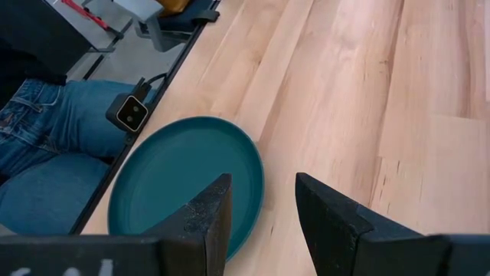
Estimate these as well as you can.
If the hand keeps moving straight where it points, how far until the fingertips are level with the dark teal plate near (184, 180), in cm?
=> ~18.3 centimetres
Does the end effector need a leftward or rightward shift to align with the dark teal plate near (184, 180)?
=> left
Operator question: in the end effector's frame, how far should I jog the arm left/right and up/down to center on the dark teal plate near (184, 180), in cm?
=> left by 8.6 centimetres, down by 10.5 centimetres
